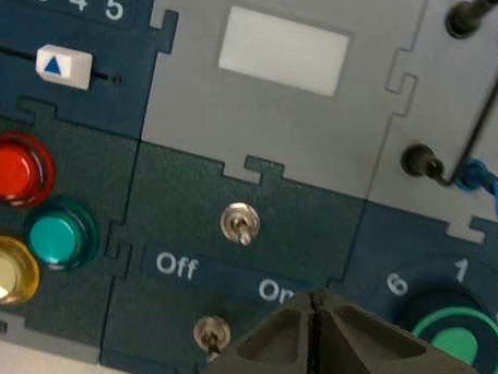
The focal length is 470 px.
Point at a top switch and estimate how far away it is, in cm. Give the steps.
Location: (239, 223)
Edges: (225, 210), (254, 236)
Span in the image = √((254 - 225)² + (236 - 210)²) = 39 px
Actual span ≈ 1.7 cm
Distance from the camera = focal length × actual span / span in the image = 470 × 1.7 / 39 = 20.5 cm
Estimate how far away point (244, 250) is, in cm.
20.7
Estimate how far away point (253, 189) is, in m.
0.20
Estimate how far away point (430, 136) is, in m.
0.19
